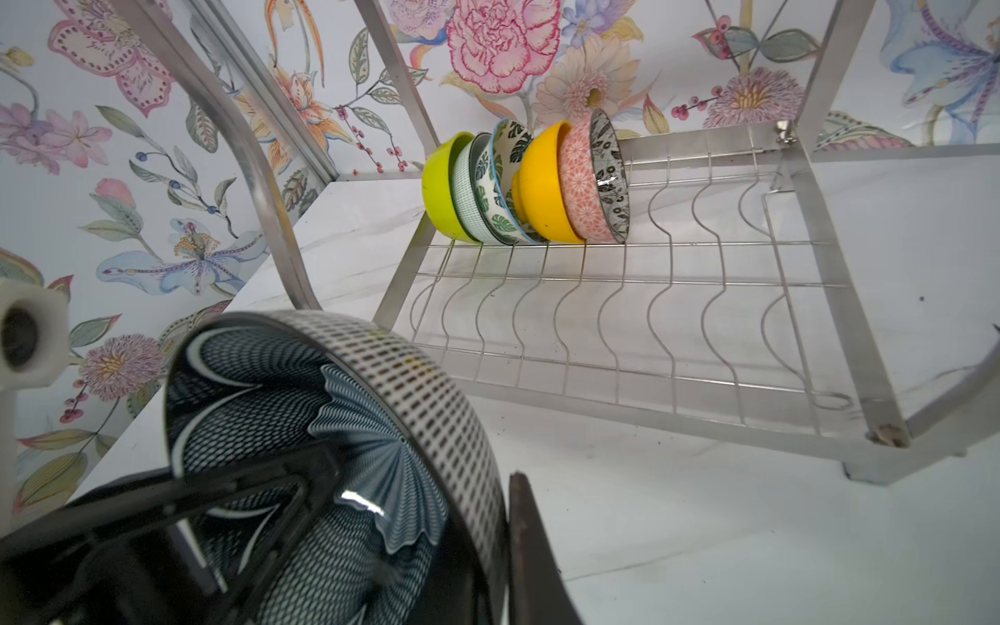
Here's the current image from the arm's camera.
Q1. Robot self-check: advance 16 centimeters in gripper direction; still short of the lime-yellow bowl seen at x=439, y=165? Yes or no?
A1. yes

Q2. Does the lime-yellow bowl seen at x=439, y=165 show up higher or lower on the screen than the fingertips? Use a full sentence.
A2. The lime-yellow bowl seen at x=439, y=165 is higher in the picture.

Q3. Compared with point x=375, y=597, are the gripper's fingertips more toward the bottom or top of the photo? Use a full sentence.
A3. The gripper's fingertips are nearer the top of the photo than point x=375, y=597.

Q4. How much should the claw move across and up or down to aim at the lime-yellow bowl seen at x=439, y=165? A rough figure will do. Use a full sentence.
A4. The planar move that aligns the end effector with the lime-yellow bowl seen at x=439, y=165 is 4 centimeters left and 4 centimeters up.

